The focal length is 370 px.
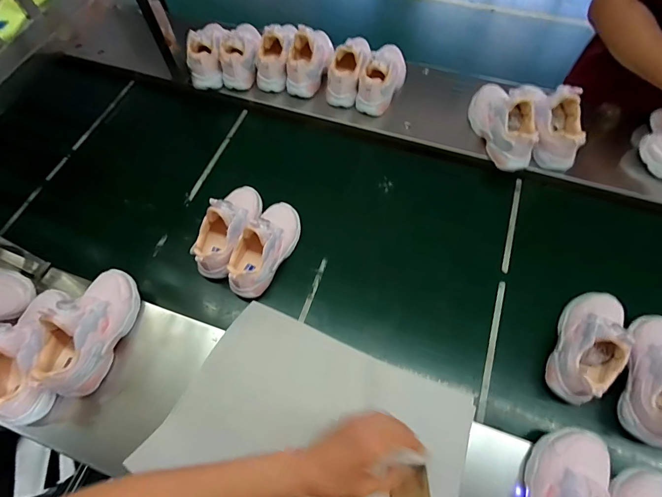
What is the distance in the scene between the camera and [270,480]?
0.365 m

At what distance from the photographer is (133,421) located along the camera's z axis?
53.4cm

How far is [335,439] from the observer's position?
1.283ft

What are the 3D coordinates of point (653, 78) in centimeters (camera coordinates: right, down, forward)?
(59.4, -31.2, 67.4)

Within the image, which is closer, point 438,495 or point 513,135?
point 438,495

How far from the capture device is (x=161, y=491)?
0.326 m

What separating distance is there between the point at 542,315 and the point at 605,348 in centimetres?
13.8

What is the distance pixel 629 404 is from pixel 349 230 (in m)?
0.513

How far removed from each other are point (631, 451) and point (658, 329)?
19.0cm

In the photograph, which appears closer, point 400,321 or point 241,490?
point 241,490

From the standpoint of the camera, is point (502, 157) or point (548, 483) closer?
point (548, 483)

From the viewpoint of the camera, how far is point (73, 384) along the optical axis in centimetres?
52.6

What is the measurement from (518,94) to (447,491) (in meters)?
0.661

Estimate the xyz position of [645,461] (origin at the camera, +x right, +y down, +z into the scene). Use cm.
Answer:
(45.5, 30.8, 53.0)

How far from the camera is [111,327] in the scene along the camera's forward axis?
0.565m

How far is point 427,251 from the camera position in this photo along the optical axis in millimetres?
670

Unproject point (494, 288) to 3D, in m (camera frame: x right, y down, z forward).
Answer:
(0.288, 0.071, 0.647)

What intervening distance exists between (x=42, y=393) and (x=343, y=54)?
2.634ft

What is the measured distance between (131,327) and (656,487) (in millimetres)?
770

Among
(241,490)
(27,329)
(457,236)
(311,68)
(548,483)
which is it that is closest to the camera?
(241,490)

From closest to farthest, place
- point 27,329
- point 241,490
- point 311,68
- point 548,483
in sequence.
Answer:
point 241,490
point 548,483
point 27,329
point 311,68

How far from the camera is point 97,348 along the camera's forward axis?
544mm

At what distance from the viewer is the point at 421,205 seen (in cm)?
72.0
